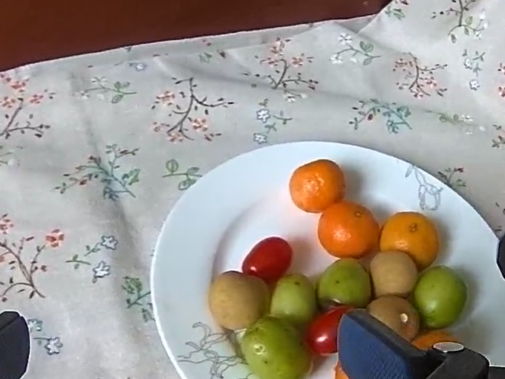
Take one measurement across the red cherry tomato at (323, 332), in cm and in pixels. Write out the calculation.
Real span ~ 2.2 cm
Endpoints: (317, 354), (332, 308)
Span in the image = sqrt((332 - 317)**2 + (354 - 308)**2) = 48 px
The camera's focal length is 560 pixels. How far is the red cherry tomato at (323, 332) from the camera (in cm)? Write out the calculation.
Depth = focal length * real span / span in the image = 560 * 2.2 / 48 = 25.7 cm
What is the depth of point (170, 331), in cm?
25.2
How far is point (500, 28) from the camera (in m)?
0.372
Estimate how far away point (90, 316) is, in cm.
26.9
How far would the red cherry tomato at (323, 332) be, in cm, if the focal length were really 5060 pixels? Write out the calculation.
Depth = focal length * real span / span in the image = 5060 * 2.2 / 48 = 231.9 cm
